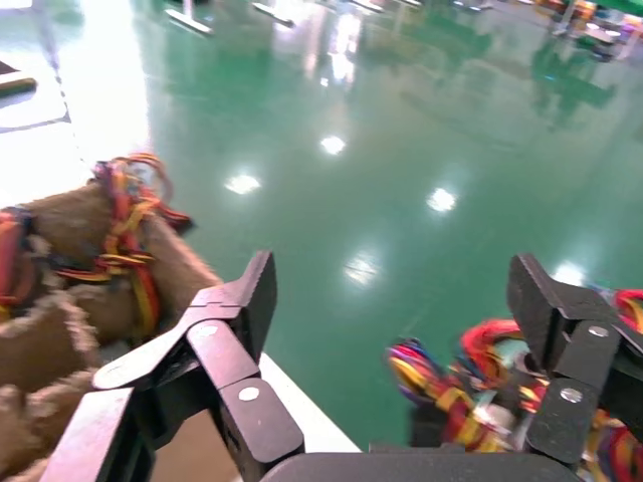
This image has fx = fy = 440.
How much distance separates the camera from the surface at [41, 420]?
13 in
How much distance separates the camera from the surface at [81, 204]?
19 in
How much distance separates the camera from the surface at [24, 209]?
17 in
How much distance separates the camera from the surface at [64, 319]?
16 in
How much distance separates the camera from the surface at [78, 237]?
19 in
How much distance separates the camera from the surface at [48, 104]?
66 in
